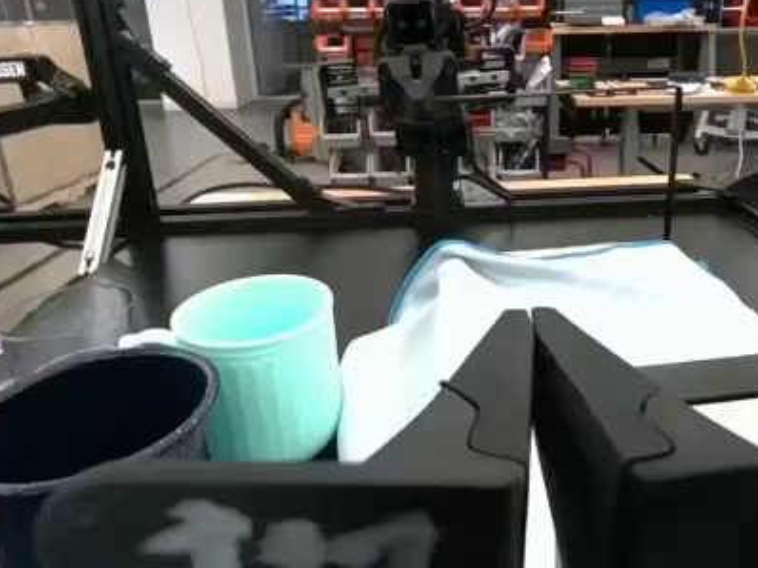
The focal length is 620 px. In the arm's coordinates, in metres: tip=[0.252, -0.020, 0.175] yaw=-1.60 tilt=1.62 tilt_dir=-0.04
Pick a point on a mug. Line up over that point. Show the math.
Mug: pixel (115, 405)
Spot straight below the gripper: below the picture
Error right in the picture: about -0.193 m
Error up in the picture: about 0.165 m
Picture right, in the arm's axes = (cos(yaw), sin(yaw)) = (cos(-1.60), sin(-1.60)) = (-0.029, -1.000)
Picture up, in the arm's axes = (-sin(yaw), cos(yaw)) = (1.000, -0.029)
Move = error right * picture right + error up * picture up = -0.193 * (-0.029, -1.000) + 0.165 * (1.000, -0.029) = (0.171, 0.188) m
Goal = tip + move = (0.252, -0.020) + (0.171, 0.188) = (0.423, 0.168) m
Distance to move = sqrt(0.171^2 + 0.188^2) = 0.254 m
Lined up already (within 0.02 m)? 0.254 >= 0.02, so no
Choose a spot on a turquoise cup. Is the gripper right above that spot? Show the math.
Turquoise cup: pixel (256, 323)
Spot straight below the gripper: below the picture
Error right in the picture: about -0.146 m
Error up in the picture: about 0.241 m
Picture right, in the arm's axes = (cos(yaw), sin(yaw)) = (cos(-1.60), sin(-1.60)) = (-0.029, -1.000)
Picture up, in the arm's axes = (-sin(yaw), cos(yaw)) = (1.000, -0.029)
Move = error right * picture right + error up * picture up = -0.146 * (-0.029, -1.000) + 0.241 * (1.000, -0.029) = (0.245, 0.139) m
Goal = tip + move = (0.252, -0.020) + (0.245, 0.139) = (0.497, 0.119) m
Distance to move = sqrt(0.245^2 + 0.139^2) = 0.282 m
Lined up (within 0.02 m)? 0.282 >= 0.02, so no
